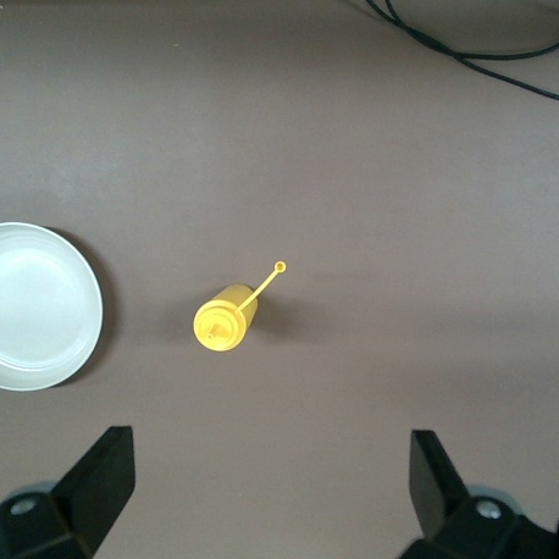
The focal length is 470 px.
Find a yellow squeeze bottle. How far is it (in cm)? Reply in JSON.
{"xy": [221, 321], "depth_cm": 42.8}
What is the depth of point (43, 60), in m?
0.549
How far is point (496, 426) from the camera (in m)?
0.582
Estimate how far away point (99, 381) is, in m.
0.584
